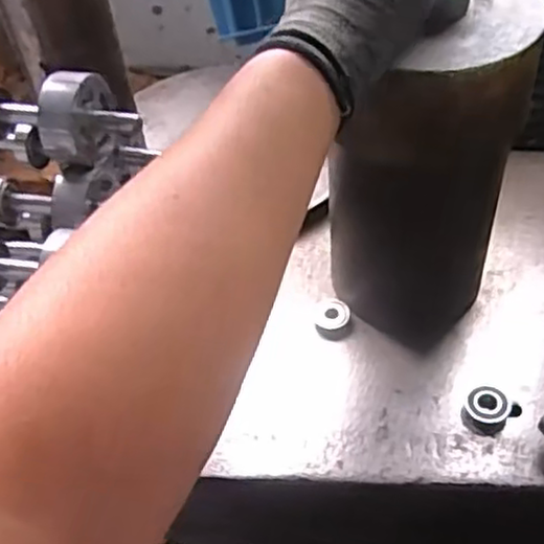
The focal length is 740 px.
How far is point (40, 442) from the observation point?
0.721 ft

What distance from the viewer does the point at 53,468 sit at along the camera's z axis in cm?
21.9

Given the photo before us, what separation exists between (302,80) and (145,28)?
89.1cm

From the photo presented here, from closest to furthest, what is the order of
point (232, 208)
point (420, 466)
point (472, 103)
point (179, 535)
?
1. point (232, 208)
2. point (472, 103)
3. point (420, 466)
4. point (179, 535)

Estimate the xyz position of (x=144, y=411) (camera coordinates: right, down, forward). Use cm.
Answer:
(-4.2, 4.7, 24.6)

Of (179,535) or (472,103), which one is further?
(179,535)

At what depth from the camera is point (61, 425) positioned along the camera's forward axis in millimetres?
224

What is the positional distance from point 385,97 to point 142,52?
84.0cm

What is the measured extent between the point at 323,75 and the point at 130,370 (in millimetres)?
182

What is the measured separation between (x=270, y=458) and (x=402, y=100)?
27.3cm

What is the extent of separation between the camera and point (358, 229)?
0.55 meters

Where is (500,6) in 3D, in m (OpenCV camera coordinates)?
(0.140, -0.162, 0.452)

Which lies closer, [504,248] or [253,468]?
[253,468]

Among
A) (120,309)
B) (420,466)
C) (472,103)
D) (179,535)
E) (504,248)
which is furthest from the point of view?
(179,535)

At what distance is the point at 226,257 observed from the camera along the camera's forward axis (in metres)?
0.28

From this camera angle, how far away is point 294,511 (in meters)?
0.87

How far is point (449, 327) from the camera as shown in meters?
0.61

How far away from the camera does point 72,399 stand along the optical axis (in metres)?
0.23

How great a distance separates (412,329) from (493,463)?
124 millimetres

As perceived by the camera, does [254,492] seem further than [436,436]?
Yes

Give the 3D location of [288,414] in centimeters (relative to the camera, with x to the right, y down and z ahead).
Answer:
(1.3, 11.2, 56.9)

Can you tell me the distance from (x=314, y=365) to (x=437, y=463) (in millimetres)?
131

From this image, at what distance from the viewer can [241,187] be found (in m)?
0.30
